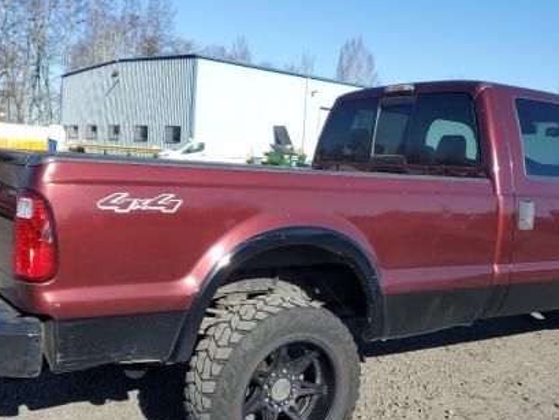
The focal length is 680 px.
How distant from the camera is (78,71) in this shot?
136 ft

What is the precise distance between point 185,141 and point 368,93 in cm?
2574

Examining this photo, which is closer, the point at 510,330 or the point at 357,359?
the point at 357,359

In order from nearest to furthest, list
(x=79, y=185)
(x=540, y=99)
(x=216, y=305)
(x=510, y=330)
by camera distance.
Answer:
(x=79, y=185)
(x=216, y=305)
(x=540, y=99)
(x=510, y=330)

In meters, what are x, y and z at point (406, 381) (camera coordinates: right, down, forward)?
(0.87, 1.17, 4.58)

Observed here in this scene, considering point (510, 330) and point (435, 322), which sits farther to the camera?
point (510, 330)

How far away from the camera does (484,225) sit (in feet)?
12.5

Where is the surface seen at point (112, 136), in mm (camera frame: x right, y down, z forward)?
(-8888, -3939, 37428)

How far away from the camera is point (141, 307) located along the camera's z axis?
279 cm

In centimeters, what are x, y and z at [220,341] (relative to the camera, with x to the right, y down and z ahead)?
(-26, 58, 301)

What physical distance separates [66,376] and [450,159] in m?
2.78

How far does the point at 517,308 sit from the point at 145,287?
2.48m

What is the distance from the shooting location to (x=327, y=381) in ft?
10.9

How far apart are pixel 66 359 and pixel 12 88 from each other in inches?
2418

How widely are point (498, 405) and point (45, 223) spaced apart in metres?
3.00

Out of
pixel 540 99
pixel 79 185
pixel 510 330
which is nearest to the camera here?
pixel 79 185

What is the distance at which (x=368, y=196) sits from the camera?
3342 millimetres

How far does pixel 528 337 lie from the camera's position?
5.89 meters

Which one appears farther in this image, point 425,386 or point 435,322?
point 425,386

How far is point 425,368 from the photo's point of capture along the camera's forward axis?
192 inches

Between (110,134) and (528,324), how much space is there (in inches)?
1332

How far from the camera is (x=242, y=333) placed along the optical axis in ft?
9.88

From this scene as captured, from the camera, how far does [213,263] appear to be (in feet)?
9.55
